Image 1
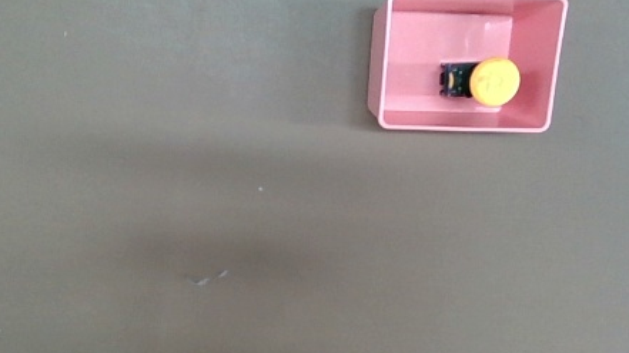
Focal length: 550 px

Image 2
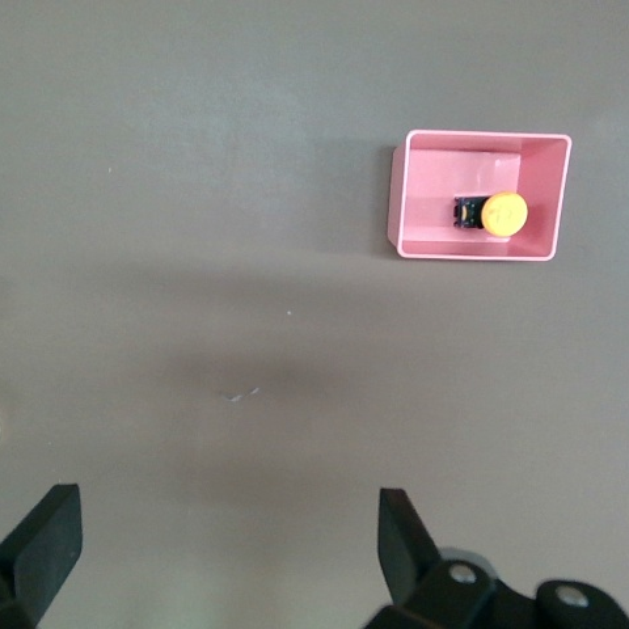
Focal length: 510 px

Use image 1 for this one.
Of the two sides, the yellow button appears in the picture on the right.
